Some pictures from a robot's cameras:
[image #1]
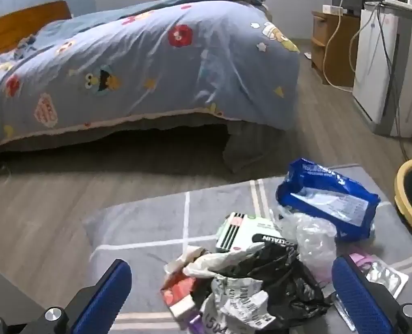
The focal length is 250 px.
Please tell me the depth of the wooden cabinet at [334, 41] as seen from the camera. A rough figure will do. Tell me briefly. 1287 mm.
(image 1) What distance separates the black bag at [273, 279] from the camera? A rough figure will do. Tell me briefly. About 246 mm.
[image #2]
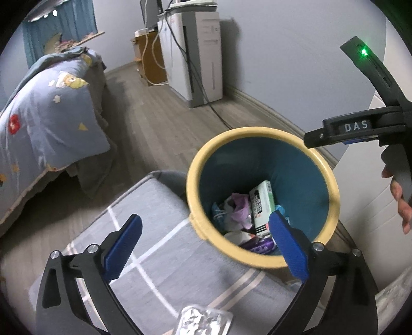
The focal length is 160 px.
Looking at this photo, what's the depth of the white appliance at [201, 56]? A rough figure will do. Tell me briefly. 671 mm, roughly.
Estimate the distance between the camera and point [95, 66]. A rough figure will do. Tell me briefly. Depth: 881 mm.
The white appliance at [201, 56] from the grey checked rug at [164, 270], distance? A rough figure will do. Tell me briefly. roughly 875 mm
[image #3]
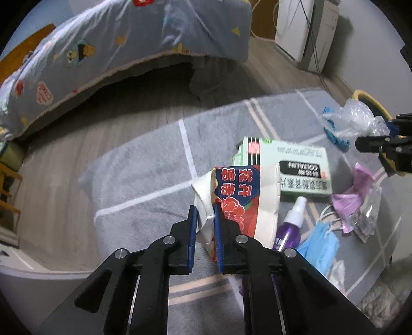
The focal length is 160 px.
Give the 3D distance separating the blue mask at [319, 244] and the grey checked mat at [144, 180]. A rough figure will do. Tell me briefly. ~233 mm
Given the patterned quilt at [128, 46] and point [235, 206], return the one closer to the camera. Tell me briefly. point [235, 206]
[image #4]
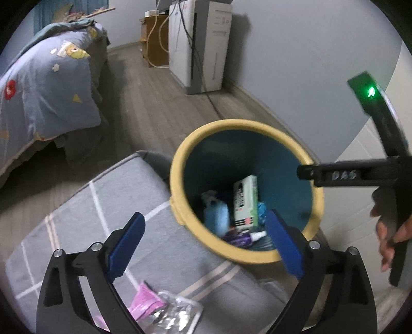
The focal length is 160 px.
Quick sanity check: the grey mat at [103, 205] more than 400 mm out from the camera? No
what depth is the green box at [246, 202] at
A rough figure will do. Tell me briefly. Approximately 370 mm.
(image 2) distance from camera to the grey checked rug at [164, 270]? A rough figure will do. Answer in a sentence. It's roughly 185 mm from the lens.
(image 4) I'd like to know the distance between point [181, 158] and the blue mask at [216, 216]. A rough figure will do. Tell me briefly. 180 mm
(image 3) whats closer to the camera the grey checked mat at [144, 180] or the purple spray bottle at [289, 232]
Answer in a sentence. The purple spray bottle is closer to the camera.
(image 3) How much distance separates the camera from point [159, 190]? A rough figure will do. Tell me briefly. Somewhere near 193 mm.
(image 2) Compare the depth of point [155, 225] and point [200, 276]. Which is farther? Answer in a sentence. Point [155, 225] is the more distant one.
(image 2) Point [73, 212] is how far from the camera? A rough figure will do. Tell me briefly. Around 491 mm.
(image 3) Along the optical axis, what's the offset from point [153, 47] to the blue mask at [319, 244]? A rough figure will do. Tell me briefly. Looks like -267 mm.
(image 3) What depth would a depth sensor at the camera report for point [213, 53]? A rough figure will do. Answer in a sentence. I'd say 430 mm.
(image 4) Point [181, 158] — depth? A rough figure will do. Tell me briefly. 235 mm or so.
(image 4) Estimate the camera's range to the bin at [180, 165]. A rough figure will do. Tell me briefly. 229 mm from the camera.
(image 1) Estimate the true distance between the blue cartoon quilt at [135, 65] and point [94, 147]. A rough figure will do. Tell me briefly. Around 545 mm, point to point.
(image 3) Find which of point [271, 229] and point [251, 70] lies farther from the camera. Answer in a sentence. My answer is point [251, 70].
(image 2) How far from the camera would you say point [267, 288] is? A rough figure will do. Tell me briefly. Maybe 155 mm.
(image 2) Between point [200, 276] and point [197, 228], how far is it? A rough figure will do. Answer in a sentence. I get 69 mm.
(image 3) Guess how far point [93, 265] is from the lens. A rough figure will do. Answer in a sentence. It's roughly 341 mm from the lens.
